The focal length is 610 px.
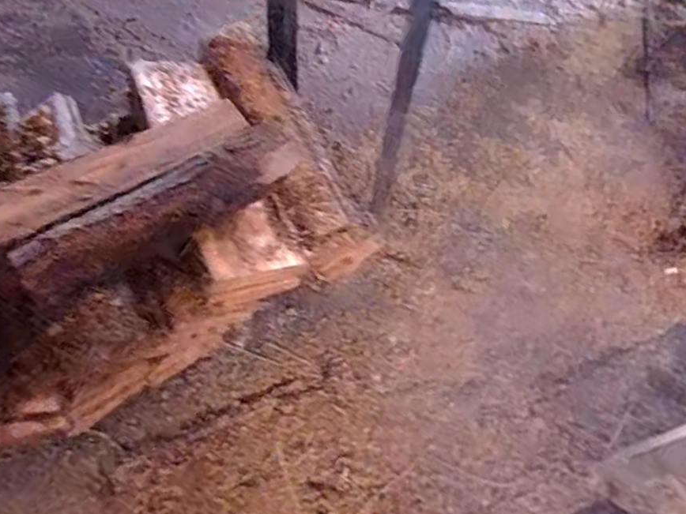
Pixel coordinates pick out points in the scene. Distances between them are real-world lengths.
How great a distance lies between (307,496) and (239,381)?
0.871 feet

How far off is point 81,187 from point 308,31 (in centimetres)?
107.2

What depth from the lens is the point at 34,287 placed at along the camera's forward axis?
87.6 centimetres

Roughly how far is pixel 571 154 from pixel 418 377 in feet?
2.586

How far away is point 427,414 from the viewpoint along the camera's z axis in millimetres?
1341

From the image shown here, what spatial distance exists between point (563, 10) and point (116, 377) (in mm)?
1789

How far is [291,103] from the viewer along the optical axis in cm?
114.7

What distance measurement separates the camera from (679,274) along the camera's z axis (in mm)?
1504

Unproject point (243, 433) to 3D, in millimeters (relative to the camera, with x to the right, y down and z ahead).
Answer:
(-208, 361, 1298)

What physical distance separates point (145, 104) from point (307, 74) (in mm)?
742

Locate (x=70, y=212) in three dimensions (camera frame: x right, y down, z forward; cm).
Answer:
(-41.6, -6.9, 91.5)

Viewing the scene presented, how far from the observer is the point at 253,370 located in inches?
52.92

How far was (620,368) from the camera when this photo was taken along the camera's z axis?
1417 mm

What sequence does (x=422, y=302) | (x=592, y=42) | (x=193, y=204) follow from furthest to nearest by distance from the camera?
(x=592, y=42)
(x=422, y=302)
(x=193, y=204)

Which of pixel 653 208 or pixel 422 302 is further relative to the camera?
pixel 653 208

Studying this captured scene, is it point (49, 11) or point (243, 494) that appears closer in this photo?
point (243, 494)

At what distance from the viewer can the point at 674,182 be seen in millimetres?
1704

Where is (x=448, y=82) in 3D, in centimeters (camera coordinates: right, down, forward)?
(31.1, -51.8, 175.2)

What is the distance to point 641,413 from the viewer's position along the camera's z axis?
1.367 metres

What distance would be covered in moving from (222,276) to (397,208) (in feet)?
2.117

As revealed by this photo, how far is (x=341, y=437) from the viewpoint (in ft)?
4.299

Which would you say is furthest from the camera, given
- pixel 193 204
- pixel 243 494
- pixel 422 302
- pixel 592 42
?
pixel 592 42
